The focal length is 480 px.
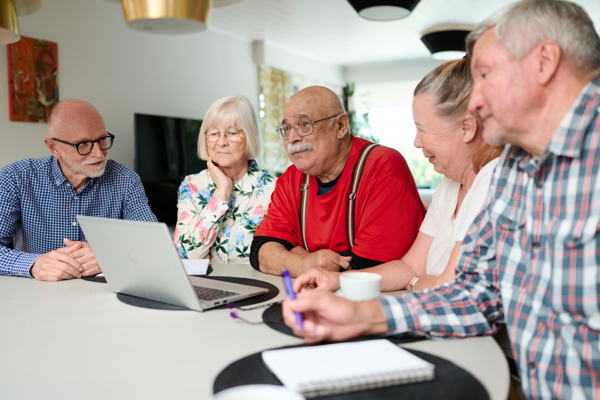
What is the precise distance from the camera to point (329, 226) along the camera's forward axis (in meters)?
1.83

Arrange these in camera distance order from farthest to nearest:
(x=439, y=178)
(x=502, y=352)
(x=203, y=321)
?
1. (x=439, y=178)
2. (x=203, y=321)
3. (x=502, y=352)

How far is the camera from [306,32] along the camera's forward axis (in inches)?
233

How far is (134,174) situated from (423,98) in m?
1.43

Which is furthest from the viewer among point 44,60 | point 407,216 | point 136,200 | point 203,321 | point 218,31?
point 218,31

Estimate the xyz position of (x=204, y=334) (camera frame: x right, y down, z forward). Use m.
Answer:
(-0.20, 0.28, 1.00)

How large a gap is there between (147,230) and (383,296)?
0.61 metres

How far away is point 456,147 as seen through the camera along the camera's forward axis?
4.48ft

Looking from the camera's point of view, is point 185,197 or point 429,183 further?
point 429,183

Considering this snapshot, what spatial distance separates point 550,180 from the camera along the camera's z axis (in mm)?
915

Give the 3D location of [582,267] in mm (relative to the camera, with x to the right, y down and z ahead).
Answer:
(499, 119, 847)

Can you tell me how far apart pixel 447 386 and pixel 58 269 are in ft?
4.10

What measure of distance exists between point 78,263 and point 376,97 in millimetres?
7292

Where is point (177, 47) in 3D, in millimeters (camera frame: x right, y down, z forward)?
(-1319, -1631, 5137)

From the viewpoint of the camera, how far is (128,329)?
1043 mm

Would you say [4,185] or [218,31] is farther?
[218,31]

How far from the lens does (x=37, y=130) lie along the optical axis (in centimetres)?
380

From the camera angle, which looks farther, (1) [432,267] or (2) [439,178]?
(2) [439,178]

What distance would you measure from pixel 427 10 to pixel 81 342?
5.02 meters

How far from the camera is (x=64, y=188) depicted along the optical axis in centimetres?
207

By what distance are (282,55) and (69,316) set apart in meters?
6.03

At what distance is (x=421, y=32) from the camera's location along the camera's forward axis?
5973 millimetres

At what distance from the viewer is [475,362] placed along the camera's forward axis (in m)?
0.85
